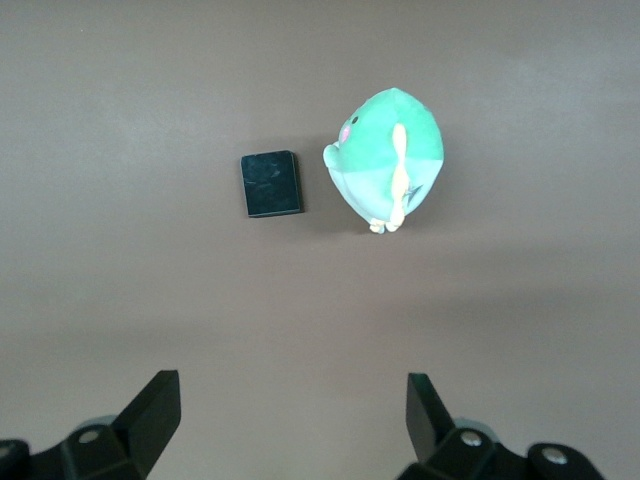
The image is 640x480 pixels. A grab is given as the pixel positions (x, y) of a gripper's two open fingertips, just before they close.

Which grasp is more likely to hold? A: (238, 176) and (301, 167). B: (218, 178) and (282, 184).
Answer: A

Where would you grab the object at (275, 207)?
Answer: [[239, 188], [304, 180]]

